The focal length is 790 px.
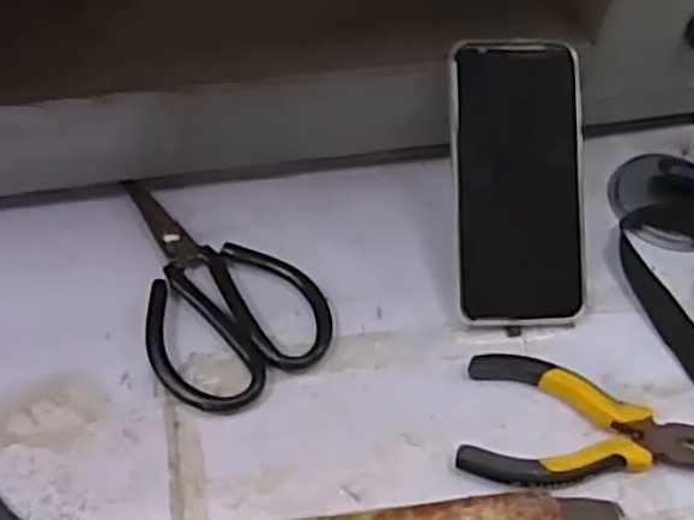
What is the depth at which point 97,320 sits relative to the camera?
457 mm

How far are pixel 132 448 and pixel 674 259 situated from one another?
0.342m

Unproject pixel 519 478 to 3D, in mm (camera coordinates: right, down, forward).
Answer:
(87, 110, 396)

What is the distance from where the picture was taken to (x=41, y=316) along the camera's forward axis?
1.507 feet

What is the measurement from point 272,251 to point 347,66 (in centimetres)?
12.7

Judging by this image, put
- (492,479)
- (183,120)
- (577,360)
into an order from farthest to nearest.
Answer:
(183,120) → (577,360) → (492,479)

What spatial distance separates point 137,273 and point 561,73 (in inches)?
10.82

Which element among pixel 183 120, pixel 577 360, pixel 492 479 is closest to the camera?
pixel 492 479

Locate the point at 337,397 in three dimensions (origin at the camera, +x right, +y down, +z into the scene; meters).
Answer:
(-0.005, 0.075, 0.432)

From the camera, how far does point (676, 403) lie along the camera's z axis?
0.435 m

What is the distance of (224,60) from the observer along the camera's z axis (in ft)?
1.611

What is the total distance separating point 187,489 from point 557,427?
19.7 cm

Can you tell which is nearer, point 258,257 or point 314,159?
point 258,257

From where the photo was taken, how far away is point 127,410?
425mm

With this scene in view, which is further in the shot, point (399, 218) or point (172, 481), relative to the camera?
point (399, 218)

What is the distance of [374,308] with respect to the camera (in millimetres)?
466

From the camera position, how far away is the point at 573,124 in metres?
0.455

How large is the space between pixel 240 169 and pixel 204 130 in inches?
1.56

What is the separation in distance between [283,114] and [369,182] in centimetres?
7.3

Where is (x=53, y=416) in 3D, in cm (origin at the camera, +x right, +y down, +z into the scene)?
(-15.4, 8.2, 42.3)

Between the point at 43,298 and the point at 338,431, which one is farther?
the point at 43,298

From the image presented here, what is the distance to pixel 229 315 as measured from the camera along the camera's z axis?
452 millimetres

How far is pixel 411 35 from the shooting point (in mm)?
498
